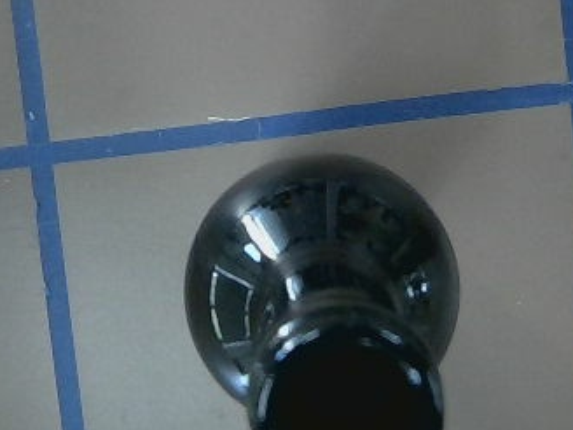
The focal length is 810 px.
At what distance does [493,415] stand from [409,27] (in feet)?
0.584

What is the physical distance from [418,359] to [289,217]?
7.5cm

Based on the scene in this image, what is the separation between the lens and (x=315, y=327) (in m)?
0.140

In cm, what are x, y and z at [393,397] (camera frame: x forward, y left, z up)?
(13.9, -1.8, -3.1)

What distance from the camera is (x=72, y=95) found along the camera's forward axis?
359 millimetres

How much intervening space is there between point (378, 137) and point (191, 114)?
8.4 centimetres

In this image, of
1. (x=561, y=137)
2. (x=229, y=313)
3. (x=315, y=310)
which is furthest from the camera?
(x=561, y=137)

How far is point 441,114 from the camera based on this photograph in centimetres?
35.5

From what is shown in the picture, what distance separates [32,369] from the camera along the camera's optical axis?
37.1 centimetres

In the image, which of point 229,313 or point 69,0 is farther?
point 69,0

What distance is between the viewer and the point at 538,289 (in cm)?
36.1

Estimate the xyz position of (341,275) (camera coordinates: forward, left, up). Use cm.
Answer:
(17.6, -1.2, -1.3)

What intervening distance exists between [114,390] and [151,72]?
0.144 metres

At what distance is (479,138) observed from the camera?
0.356 m

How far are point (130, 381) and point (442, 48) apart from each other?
20.5 cm

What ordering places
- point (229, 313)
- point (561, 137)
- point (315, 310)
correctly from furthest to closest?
point (561, 137) → point (229, 313) → point (315, 310)

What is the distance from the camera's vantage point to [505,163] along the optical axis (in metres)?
0.357

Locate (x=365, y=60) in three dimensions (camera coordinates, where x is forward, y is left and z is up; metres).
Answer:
(0.354, -0.035, 0.069)

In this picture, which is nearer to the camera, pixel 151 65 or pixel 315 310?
pixel 315 310

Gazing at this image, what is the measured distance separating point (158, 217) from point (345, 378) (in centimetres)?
23.5

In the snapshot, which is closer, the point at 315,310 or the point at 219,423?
the point at 315,310

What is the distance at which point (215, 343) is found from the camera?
0.222 meters

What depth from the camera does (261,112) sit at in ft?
1.173
